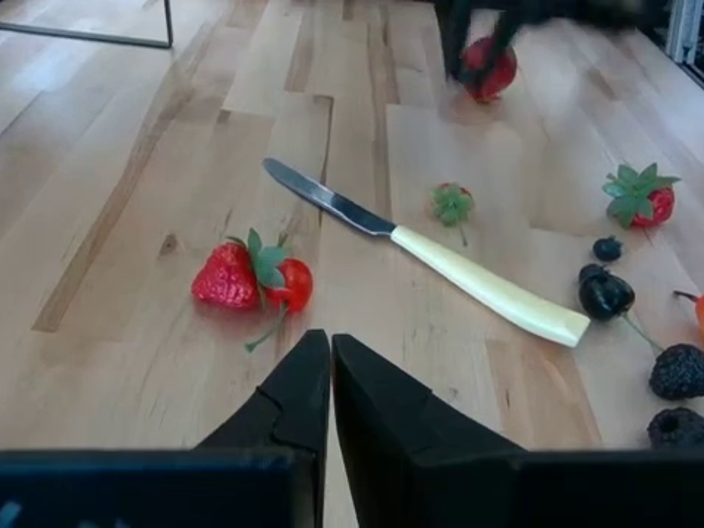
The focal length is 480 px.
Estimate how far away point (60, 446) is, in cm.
18.5
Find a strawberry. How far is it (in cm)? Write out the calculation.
Pixel: (640, 191)
Endpoints: (640, 172), (640, 226)
Apparent size = 226 - 172 = 54 px
True size: about 3.4 cm
Distance = focal length * true size / apparent size = 480 * 3.4 / 54 = 30.2 cm
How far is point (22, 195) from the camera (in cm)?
28.7
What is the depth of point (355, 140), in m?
0.36
